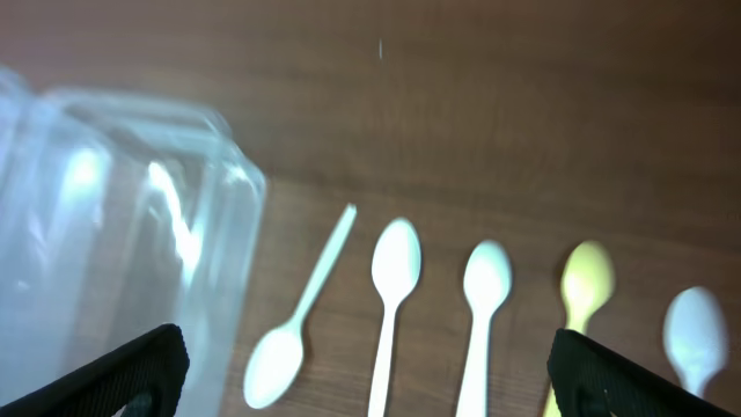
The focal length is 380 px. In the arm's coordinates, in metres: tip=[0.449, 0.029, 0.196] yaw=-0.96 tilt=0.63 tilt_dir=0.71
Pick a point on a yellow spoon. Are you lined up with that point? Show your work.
Yellow spoon: pixel (587, 283)
Spot straight below the gripper: (386, 303)
Gap right in the image ≈ 0.147 m
Gap up in the image ≈ 0.015 m
Image right, in the arm's axes = (cos(yaw), sin(yaw)) = (cos(-0.96), sin(-0.96)) = (0.574, -0.819)
Image up, in the arm's axes = (-sin(yaw), cos(yaw)) = (0.819, 0.574)
Move = gap right × image right + gap up × image up = 0.147 × (0.574, -0.819) + 0.015 × (0.819, 0.574) = (0.097, -0.112) m
Goal = tip + move = (0.449, 0.029) + (0.097, -0.112) = (0.546, -0.083) m
Length of the move = √(0.097² + (-0.112)²) = 0.148 m
Lined up (within 0.02 m)? 0.148 ≥ 0.02, so no
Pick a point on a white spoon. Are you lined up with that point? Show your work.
White spoon: pixel (397, 256)
Spot straight below the gripper: (386, 303)
Gap right in the image ≈ 0.009 m
Gap up in the image ≈ 0.035 m
Image right, in the arm's axes = (cos(yaw), sin(yaw)) = (cos(-0.96), sin(-0.96)) = (0.574, -0.819)
Image up, in the arm's axes = (-sin(yaw), cos(yaw)) = (0.819, 0.574)
Move = gap right × image right + gap up × image up = 0.009 × (0.574, -0.819) + 0.035 × (0.819, 0.574) = (0.034, 0.013) m
Goal = tip + move = (0.449, 0.029) + (0.034, 0.013) = (0.483, 0.042) m
Length of the move = √(0.034² + 0.013²) = 0.036 m
Lined up (within 0.02 m)? 0.036 ≥ 0.02, so no
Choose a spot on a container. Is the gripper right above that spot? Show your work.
Container: pixel (132, 185)
Spot straight below the gripper: (386, 303)
Gap right in the image ≈ -0.227 m
Gap up in the image ≈ 0.099 m
Image right, in the arm's axes = (cos(yaw), sin(yaw)) = (cos(-0.96), sin(-0.96)) = (0.574, -0.819)
Image up, in the arm's axes = (-sin(yaw), cos(yaw)) = (0.819, 0.574)
Move = gap right × image right + gap up × image up = -0.227 × (0.574, -0.819) + 0.099 × (0.819, 0.574) = (-0.049, 0.243) m
Goal = tip + move = (0.449, 0.029) + (-0.049, 0.243) = (0.400, 0.272) m
Length of the move = √((-0.049)² + 0.243²) = 0.248 m
Lined up (within 0.02 m)? 0.248 ≥ 0.02, so no
